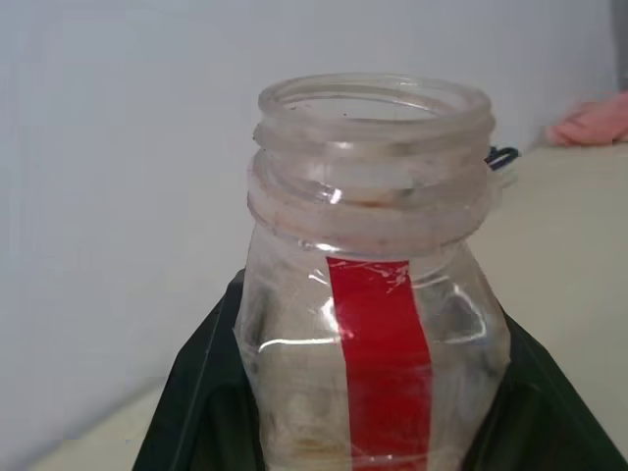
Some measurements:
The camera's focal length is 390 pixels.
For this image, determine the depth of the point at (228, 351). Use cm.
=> Around 6.5cm.
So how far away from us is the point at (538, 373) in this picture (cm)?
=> Around 6.6cm.
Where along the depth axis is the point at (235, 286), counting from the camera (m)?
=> Around 0.077m.
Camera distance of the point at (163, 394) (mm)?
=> Around 61mm.
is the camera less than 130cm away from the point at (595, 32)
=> Yes.
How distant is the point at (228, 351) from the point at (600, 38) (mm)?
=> Around 1033mm.
